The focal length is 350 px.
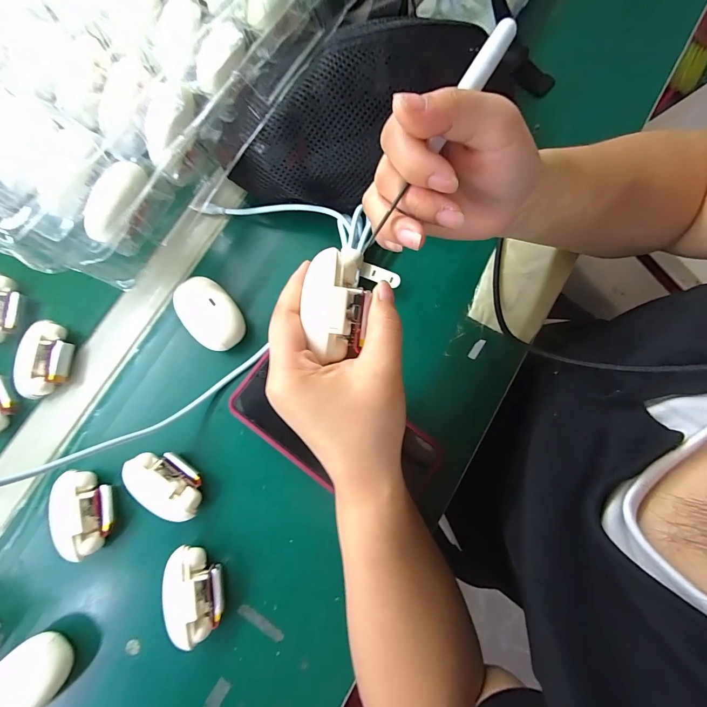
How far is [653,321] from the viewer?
0.798 feet

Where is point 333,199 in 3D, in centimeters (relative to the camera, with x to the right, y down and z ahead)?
(-1.8, -13.4, 30.7)

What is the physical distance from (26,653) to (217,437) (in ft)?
0.63

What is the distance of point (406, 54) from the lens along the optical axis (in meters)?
0.27

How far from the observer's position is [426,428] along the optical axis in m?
0.29

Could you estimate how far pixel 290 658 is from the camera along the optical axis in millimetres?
264

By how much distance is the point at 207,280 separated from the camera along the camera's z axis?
0.989 feet

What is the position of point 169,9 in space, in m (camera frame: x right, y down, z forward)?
(-0.142, -0.266, 0.272)

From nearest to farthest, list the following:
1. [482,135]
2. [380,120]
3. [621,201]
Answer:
[482,135]
[621,201]
[380,120]

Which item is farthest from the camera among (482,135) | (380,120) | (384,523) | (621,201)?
(380,120)

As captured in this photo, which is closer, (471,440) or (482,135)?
(482,135)

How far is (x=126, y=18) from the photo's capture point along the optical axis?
0.910ft

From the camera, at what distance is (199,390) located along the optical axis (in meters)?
0.30

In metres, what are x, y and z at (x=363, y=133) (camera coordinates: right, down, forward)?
(0.008, -0.176, 0.281)

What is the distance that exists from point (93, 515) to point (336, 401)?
22.9cm

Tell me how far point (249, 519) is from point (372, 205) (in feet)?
0.84

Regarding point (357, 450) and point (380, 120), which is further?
point (380, 120)

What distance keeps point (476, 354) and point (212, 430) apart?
238 mm

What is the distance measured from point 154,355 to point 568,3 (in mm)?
674

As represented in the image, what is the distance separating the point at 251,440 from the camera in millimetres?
298

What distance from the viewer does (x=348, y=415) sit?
184 mm

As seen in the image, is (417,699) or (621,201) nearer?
(417,699)

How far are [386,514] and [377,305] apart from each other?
0.12m
